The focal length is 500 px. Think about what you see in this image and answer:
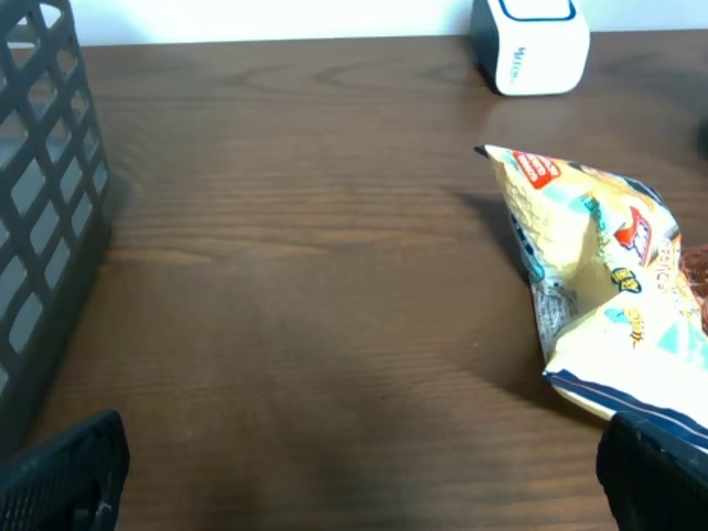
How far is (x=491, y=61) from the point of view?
18.51 inches

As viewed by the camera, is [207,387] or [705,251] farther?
[705,251]

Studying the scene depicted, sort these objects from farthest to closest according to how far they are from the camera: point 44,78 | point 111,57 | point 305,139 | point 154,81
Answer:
point 111,57
point 154,81
point 305,139
point 44,78

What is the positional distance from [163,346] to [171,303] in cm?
3.0

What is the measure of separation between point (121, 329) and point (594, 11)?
0.617 meters

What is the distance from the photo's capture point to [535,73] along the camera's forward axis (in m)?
0.456

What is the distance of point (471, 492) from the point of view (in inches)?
8.51

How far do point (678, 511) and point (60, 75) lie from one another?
0.889 feet

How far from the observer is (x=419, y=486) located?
218 millimetres

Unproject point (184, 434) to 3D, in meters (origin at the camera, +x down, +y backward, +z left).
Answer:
(0.079, -0.232, 0.079)

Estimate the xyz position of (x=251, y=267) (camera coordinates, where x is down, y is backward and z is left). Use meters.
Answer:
(0.001, -0.308, 0.063)

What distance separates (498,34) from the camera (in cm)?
44.0

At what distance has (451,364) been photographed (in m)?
0.262

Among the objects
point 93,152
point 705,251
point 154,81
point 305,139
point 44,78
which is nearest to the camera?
point 44,78

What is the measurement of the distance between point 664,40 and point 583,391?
0.586 metres

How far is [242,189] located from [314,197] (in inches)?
2.10

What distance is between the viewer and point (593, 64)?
52.5 cm

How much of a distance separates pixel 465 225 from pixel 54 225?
242mm

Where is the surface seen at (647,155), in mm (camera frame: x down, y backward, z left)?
(-91, -406, -245)

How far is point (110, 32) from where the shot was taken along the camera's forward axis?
533 mm

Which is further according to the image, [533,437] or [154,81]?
[154,81]

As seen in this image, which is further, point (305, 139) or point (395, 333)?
point (305, 139)

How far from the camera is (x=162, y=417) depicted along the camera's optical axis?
0.238 meters
